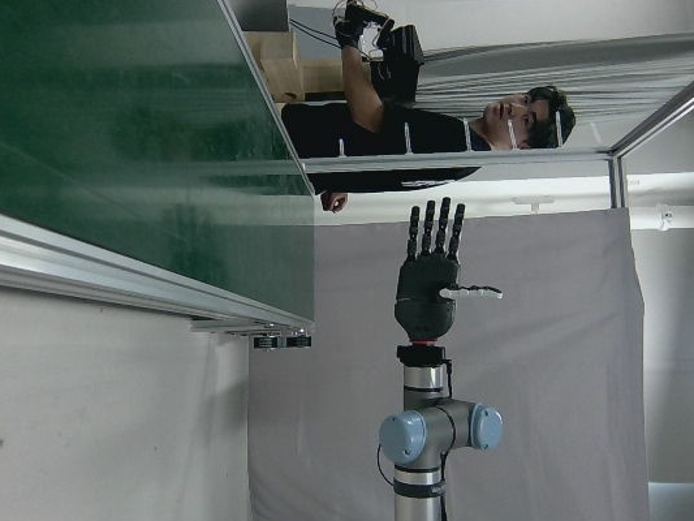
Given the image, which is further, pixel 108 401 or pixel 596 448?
pixel 596 448

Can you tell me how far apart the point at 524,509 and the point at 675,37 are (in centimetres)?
185.5

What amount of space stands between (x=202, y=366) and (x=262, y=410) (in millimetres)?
400

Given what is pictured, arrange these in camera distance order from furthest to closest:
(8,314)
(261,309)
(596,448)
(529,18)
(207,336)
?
(529,18)
(596,448)
(207,336)
(261,309)
(8,314)

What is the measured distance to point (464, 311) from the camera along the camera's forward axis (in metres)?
1.504

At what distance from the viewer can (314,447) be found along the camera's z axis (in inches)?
57.42

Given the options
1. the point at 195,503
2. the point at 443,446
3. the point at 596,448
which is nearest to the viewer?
the point at 443,446

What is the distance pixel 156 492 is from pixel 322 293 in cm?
73.5

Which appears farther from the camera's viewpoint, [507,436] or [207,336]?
[507,436]

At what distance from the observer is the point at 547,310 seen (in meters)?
1.484

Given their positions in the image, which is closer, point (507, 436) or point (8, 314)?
point (8, 314)

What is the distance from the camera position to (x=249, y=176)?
2.142 feet

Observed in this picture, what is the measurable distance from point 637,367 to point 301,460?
2.721 ft

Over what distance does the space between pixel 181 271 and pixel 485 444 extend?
2.504 ft

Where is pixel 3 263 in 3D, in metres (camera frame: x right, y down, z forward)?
(-0.130, 0.001, 0.223)

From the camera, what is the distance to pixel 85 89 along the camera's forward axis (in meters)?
0.281

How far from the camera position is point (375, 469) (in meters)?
1.437

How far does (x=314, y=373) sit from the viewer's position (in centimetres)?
149.3

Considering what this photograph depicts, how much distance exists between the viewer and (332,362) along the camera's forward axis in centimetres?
149.5

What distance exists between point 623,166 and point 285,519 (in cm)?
120.0

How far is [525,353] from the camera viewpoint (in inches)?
57.88

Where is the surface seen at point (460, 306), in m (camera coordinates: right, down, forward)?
(0.281, 0.115, 1.509)

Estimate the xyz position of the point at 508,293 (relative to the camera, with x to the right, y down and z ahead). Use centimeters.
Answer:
(39.8, 8.2, 150.1)
